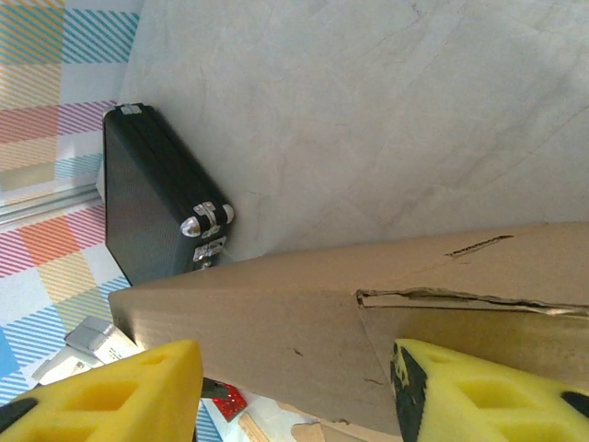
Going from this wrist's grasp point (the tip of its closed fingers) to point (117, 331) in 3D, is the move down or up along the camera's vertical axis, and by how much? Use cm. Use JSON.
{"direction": "down", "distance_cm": 4.5}

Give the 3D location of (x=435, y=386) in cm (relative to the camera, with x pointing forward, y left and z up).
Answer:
(6.7, -2.7, -3.1)

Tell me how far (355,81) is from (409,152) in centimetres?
6.2

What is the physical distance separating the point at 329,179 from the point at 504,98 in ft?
0.450

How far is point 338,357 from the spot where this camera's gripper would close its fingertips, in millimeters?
39

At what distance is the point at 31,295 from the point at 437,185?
31.20 inches

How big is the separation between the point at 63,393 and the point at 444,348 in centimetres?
8.2

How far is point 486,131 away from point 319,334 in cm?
15.2

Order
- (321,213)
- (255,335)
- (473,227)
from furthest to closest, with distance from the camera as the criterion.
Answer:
(321,213) > (473,227) > (255,335)

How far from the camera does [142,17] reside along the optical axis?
1.372ft

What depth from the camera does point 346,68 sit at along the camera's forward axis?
0.250 meters

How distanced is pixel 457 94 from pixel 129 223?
1.425ft

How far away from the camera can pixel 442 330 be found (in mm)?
95

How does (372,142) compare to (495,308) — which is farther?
(372,142)

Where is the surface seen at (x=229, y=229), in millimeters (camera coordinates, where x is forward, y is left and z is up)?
(437, 73, -9)

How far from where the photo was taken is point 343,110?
0.263 meters

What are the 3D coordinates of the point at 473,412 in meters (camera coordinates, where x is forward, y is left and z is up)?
(0.058, -0.030, -0.031)

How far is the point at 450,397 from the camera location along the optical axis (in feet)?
0.206

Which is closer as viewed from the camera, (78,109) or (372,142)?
(372,142)

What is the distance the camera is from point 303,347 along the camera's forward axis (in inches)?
5.42

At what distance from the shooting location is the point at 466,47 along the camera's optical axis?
0.635 feet

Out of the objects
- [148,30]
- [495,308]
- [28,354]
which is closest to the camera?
[495,308]

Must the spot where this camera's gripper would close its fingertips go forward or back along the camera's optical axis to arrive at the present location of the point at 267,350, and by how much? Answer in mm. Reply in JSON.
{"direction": "forward", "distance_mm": 61}

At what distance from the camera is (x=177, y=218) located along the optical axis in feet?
1.240

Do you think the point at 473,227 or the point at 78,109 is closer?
the point at 473,227

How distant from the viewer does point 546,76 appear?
17.3cm

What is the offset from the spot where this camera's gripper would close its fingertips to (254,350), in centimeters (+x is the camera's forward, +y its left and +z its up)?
(6.7, 1.7, -2.2)
